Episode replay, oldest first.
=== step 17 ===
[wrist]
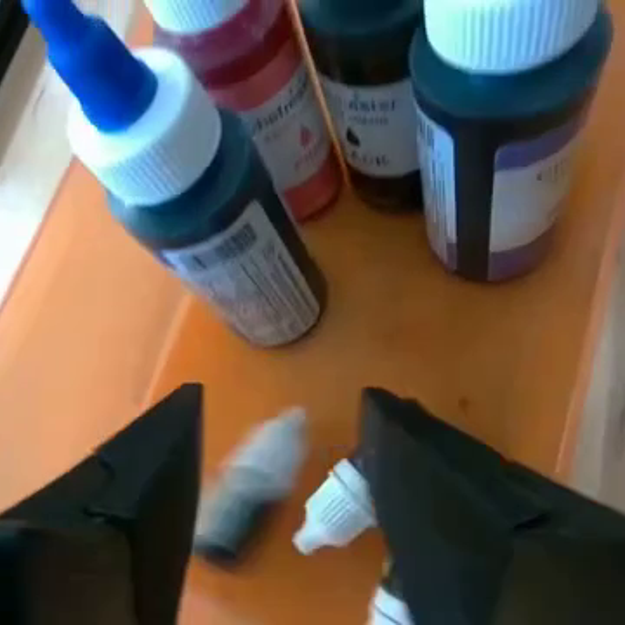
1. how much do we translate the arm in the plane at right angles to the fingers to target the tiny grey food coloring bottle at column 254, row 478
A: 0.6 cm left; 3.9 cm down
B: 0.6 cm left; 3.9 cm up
A: 0.6 cm left; 3.9 cm down
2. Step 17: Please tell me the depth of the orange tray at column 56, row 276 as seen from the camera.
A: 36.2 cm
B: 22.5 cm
B: 22.5 cm
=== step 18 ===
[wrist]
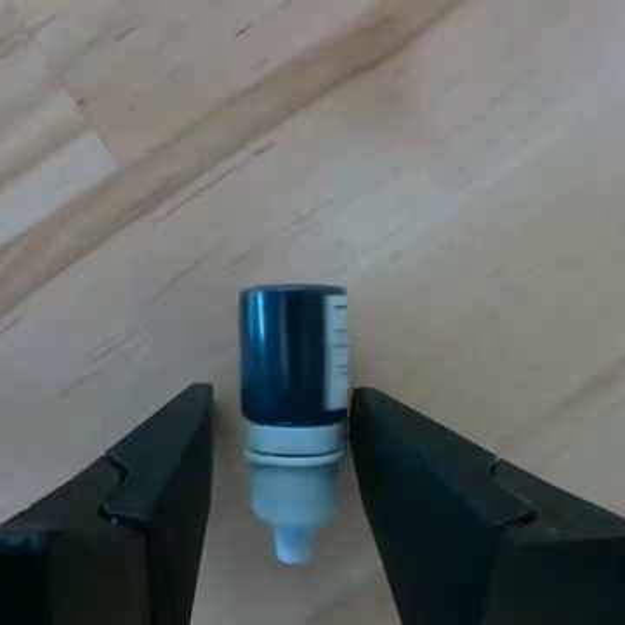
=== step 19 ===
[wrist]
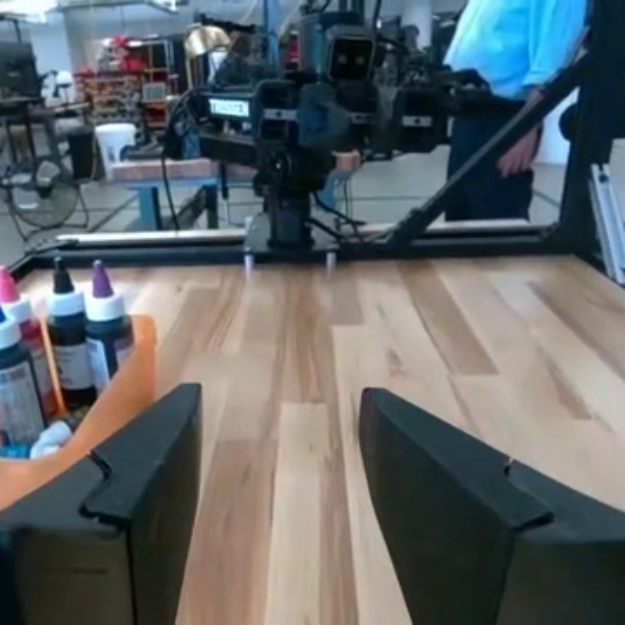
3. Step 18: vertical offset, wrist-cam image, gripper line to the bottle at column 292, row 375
1.6 cm up.
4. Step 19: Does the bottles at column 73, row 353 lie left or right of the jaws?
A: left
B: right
A: left
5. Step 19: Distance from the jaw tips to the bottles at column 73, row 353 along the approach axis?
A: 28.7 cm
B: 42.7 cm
A: 28.7 cm
